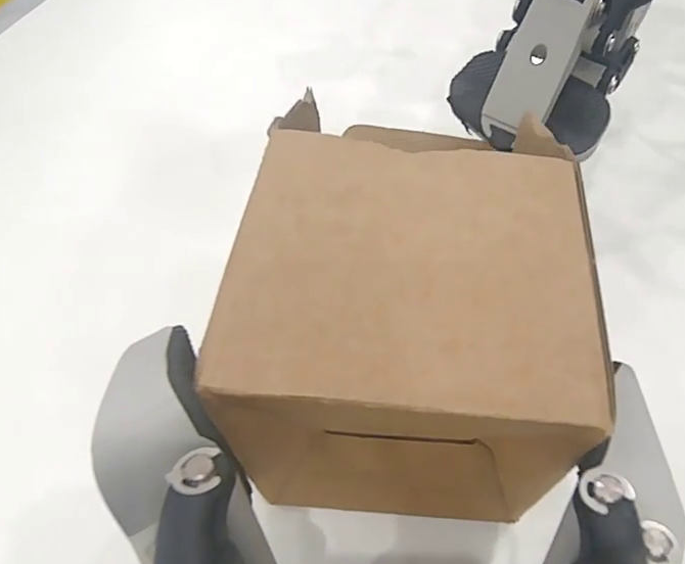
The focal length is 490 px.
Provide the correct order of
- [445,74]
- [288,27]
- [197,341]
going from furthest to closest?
[288,27] → [445,74] → [197,341]

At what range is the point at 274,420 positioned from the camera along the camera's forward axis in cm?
9.7

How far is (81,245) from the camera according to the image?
228mm

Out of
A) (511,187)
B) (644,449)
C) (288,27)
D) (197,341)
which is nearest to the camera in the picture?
(644,449)

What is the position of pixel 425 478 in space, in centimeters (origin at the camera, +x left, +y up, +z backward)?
(-2.0, -4.7, -11.2)

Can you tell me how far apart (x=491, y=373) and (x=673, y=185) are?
222mm

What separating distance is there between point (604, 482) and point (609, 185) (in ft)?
0.675

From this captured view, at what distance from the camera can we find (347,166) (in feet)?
0.420

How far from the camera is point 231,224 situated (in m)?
0.233

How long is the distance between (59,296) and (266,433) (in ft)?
0.481

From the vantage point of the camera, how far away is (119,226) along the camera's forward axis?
23.5cm

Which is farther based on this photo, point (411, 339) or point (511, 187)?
point (511, 187)

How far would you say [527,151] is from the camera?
14.7 centimetres

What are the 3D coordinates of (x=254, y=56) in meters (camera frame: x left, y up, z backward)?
(0.052, 0.134, -0.325)

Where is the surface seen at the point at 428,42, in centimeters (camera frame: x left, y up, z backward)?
(-5.6, 15.3, -33.2)

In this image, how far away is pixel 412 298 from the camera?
99 mm

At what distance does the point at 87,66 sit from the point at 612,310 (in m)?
0.323

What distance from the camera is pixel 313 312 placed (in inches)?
3.90

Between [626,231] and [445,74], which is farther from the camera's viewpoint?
[445,74]

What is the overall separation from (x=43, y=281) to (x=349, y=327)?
0.172m

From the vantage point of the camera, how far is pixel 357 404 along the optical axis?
3.40 inches

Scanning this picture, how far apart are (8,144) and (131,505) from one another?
26.1cm

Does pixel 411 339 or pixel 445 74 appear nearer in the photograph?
pixel 411 339
